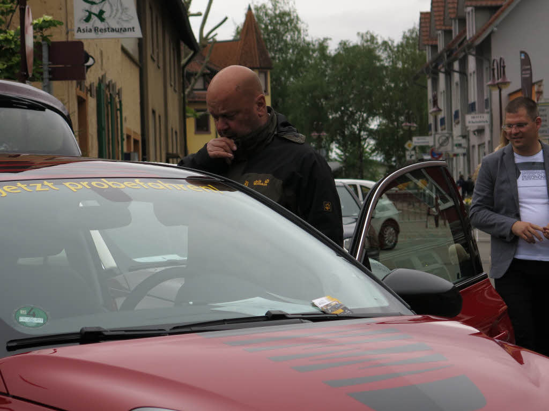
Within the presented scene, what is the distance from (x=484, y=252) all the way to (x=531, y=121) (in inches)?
517

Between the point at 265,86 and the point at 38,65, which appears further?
the point at 265,86

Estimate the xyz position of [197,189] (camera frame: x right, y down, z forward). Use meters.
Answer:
(-0.27, -0.05, 3.27)

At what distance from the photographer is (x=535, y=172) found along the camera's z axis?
555 centimetres

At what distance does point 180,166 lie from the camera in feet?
12.0

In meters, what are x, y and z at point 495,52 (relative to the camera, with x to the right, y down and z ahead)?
(10.06, -6.98, 42.94)

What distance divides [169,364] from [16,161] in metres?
1.37

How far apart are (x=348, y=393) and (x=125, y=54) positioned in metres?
22.3

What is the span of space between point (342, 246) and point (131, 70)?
21915 millimetres

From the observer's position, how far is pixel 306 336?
241 cm

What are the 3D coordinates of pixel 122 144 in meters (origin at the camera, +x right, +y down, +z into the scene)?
(-3.65, -1.47, 22.67)

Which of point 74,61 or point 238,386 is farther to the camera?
point 74,61

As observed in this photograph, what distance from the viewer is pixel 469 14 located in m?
47.7

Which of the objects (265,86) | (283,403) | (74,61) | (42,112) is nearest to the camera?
(283,403)

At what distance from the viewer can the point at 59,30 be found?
16109mm

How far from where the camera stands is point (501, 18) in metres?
41.2

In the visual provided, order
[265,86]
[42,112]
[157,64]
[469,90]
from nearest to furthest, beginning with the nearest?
[42,112] → [157,64] → [469,90] → [265,86]

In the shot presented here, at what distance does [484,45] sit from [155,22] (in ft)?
68.4

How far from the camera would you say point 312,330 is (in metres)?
2.50

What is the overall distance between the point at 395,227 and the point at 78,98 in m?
14.0

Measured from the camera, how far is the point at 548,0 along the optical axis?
123 feet

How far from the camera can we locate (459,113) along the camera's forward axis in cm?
5222

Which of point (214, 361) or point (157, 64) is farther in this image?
point (157, 64)
